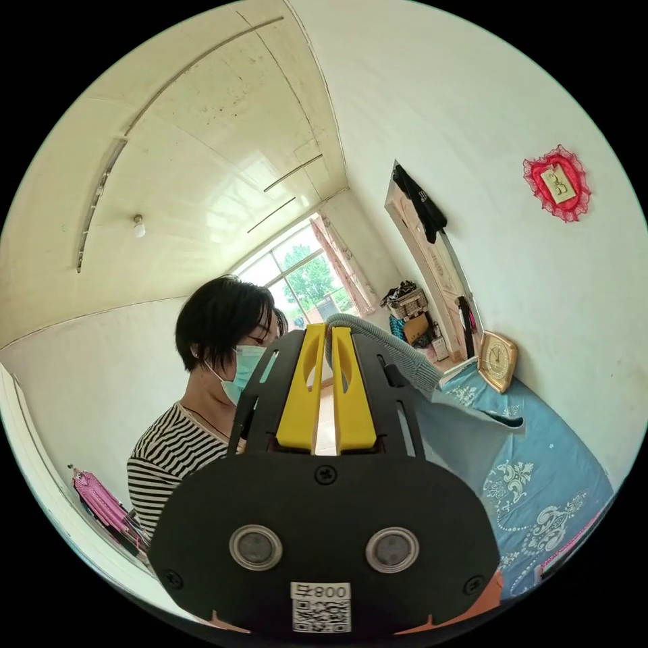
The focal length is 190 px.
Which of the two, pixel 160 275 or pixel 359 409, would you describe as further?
pixel 160 275

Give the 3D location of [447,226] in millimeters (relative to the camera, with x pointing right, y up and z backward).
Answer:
(866, 730, -1077)

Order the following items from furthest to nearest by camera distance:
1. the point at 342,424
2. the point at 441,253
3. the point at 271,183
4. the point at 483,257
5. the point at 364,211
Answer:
the point at 364,211
the point at 271,183
the point at 441,253
the point at 483,257
the point at 342,424

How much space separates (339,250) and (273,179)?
5.564 feet

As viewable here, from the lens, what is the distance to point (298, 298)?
3.926 m

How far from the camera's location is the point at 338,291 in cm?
366.9

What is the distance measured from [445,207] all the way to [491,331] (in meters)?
0.909

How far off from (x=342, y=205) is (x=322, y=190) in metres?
0.492

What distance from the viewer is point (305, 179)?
2.257 metres

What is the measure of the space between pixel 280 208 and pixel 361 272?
1.788m

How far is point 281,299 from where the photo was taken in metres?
4.028

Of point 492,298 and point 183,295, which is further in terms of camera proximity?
point 183,295

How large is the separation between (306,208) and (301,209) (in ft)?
0.375

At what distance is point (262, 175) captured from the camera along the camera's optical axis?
1762 millimetres

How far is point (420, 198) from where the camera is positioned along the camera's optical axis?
3.660 feet

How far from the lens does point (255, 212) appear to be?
8.076 feet

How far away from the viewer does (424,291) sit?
2364mm

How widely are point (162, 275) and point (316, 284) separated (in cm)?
285.3

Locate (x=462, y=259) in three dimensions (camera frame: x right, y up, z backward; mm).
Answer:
(984, 501, -1120)

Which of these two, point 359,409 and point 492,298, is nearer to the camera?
point 359,409

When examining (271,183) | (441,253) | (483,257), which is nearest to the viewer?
(483,257)

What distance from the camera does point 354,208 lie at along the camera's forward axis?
121.62 inches

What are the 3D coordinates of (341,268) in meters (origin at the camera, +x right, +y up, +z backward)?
(0.268, 1.100, -3.363)
